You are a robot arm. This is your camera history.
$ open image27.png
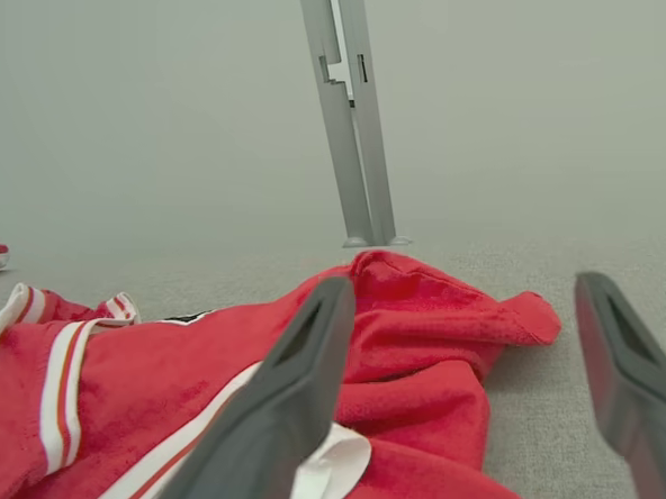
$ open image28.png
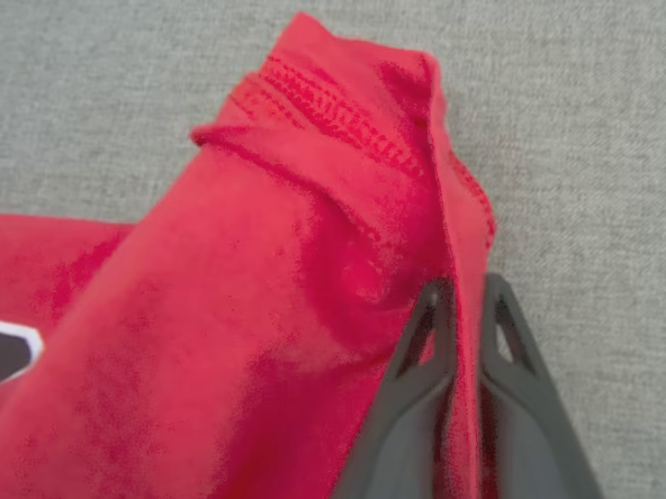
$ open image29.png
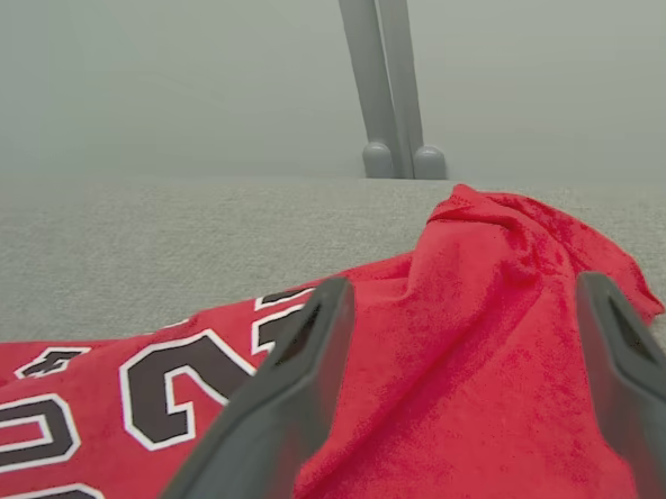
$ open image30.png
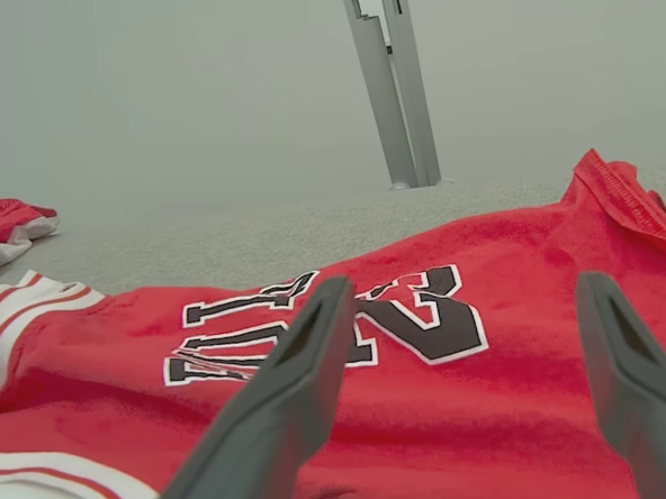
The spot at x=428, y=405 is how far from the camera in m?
0.222 metres
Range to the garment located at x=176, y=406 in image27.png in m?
0.280 metres
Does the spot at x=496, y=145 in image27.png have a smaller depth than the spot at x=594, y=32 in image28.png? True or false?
false
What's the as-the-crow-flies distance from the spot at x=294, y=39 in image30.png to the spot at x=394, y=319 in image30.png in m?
0.573 metres
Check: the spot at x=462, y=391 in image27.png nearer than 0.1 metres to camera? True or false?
false
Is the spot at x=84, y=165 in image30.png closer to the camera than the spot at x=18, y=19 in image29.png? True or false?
false
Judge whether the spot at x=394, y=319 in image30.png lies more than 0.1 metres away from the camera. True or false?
true
